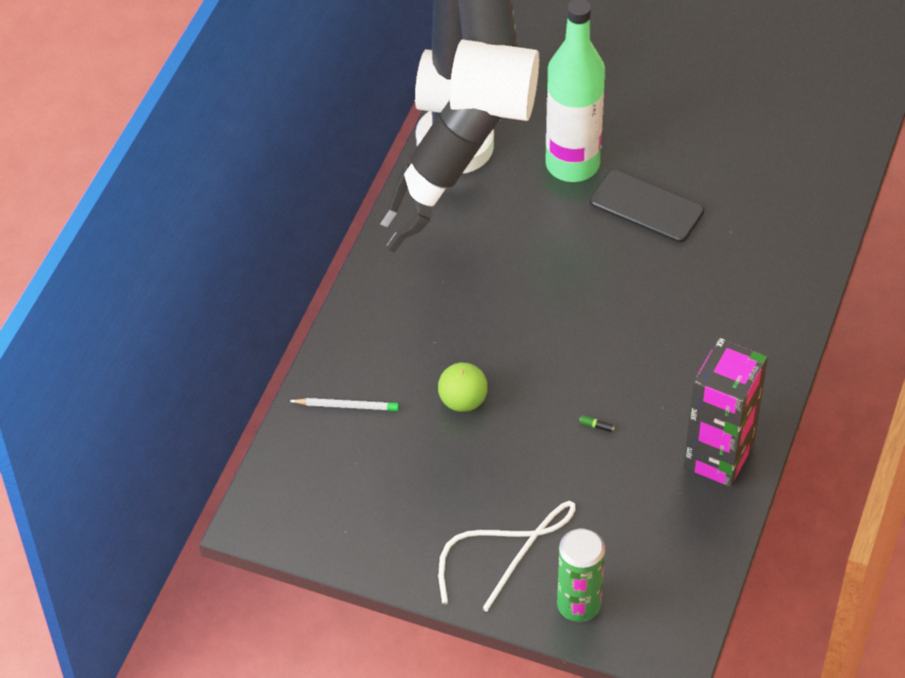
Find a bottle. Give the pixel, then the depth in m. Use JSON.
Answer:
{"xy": [575, 101], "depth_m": 3.074}

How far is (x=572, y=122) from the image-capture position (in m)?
3.108

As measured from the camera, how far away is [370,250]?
313.4 cm

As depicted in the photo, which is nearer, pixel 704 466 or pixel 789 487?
pixel 704 466

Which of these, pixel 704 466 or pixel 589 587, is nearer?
pixel 589 587

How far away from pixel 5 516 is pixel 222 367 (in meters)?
0.436

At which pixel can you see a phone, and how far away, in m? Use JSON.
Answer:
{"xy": [647, 205], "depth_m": 3.164}

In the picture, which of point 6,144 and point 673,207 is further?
point 6,144

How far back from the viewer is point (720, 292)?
3.081 meters

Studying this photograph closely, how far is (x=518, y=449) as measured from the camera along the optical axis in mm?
2931

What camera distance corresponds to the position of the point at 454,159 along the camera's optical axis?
2712mm

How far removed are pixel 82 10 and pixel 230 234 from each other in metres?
1.088

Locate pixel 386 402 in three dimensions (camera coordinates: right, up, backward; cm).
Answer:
(-8.5, -8.2, -297.9)

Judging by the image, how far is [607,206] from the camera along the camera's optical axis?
10.382ft

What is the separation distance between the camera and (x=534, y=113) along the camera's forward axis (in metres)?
3.283

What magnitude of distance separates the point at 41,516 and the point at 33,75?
1434 millimetres

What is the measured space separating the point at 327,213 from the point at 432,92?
0.753 metres

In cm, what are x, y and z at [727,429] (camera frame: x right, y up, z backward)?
(33.5, -11.1, -280.4)

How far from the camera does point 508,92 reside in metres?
2.648
